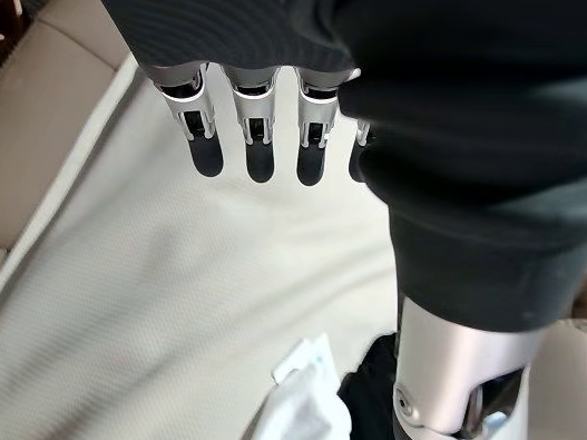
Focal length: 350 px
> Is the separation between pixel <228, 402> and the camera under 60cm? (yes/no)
Yes.
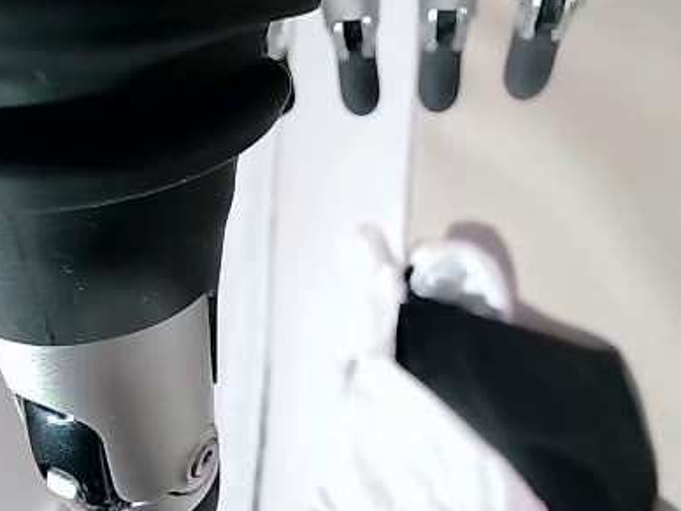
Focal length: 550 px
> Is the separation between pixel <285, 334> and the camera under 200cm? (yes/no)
Yes.
